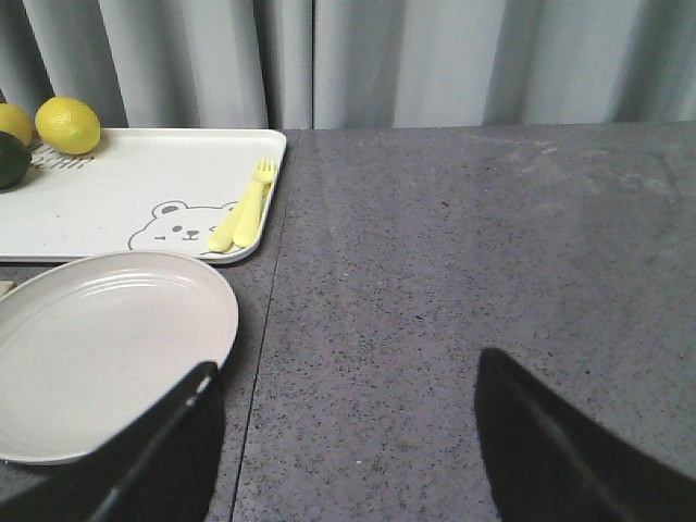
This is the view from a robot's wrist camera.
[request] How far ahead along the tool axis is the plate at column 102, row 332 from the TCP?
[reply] Roughly 27.6 cm.
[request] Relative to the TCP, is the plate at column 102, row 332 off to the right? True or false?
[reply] false
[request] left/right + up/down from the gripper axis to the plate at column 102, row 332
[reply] 19.6 cm left / 14.0 cm down.
